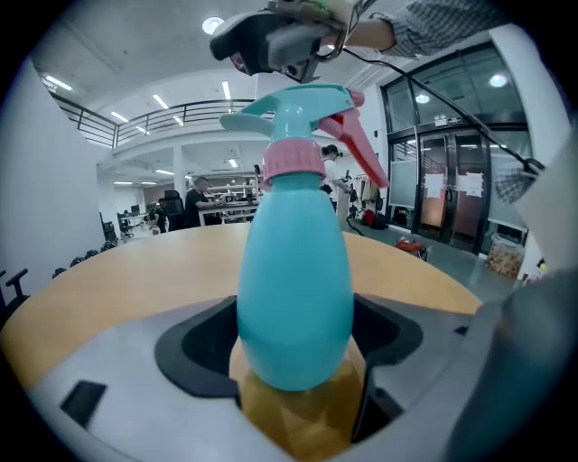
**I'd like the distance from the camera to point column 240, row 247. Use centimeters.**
33.4

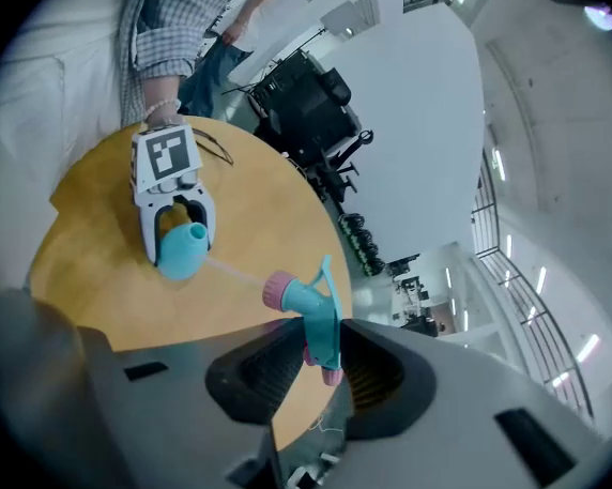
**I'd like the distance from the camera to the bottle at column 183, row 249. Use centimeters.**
20.0

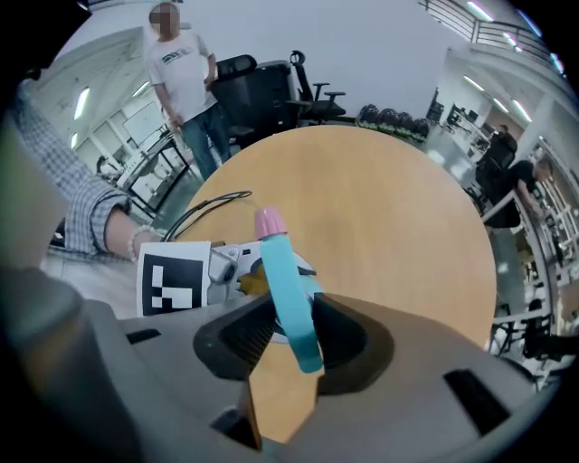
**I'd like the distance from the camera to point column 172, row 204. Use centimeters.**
149.7

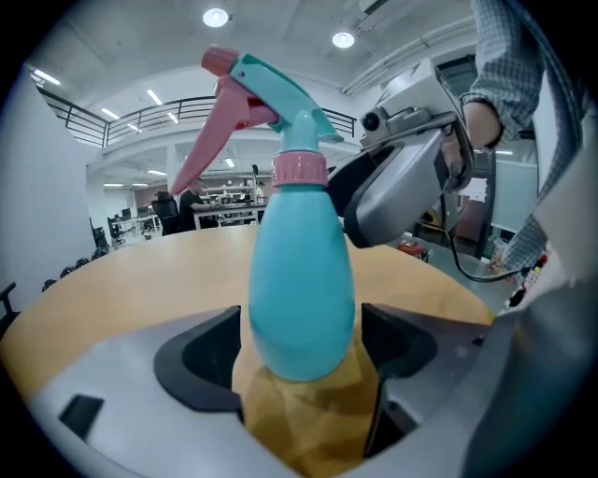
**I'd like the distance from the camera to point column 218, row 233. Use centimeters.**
47.8

